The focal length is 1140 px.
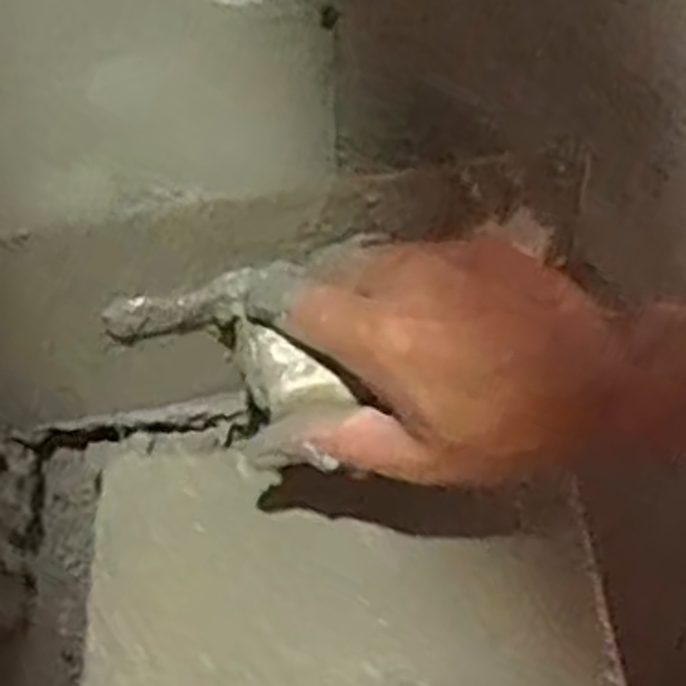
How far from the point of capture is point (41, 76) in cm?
46.7

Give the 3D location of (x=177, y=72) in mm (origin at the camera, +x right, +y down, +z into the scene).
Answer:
(-68, -111, 477)

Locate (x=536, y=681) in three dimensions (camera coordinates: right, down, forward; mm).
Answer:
(77, 135, 449)

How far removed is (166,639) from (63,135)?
0.688ft

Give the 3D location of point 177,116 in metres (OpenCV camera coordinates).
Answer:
(-0.069, -0.094, 0.483)

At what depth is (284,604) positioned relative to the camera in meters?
0.47

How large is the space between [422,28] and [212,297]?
14.2 cm

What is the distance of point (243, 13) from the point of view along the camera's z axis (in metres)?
0.47

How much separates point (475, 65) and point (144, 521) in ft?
0.80

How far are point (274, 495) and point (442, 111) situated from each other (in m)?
0.18

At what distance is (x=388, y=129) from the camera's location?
498mm

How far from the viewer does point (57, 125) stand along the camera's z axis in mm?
473

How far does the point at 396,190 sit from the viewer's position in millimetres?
471

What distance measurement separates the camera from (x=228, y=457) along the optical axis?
53.3cm

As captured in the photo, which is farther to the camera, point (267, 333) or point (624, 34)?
point (624, 34)

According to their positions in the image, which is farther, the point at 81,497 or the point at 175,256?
the point at 81,497

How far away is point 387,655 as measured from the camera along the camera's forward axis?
45.0 centimetres

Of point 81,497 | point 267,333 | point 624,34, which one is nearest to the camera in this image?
point 267,333

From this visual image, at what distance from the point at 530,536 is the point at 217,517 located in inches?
5.45

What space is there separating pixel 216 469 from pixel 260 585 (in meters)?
0.07

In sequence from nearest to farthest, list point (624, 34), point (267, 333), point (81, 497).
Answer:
point (267, 333) < point (624, 34) < point (81, 497)

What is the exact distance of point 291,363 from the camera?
17.61 inches
